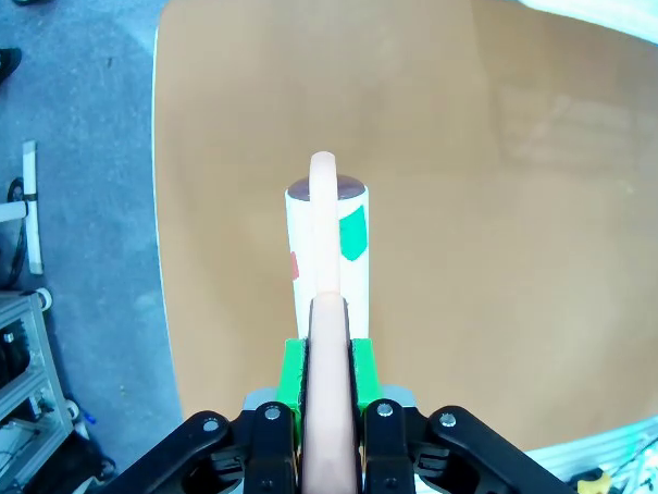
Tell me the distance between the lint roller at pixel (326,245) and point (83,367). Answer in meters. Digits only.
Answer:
1.52
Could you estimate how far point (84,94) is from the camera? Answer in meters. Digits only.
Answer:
1.09
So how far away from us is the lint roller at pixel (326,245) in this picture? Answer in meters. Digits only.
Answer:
0.15
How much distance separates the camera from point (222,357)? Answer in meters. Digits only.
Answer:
0.43
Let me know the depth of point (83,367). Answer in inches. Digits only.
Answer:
49
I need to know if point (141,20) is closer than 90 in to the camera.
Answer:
Yes
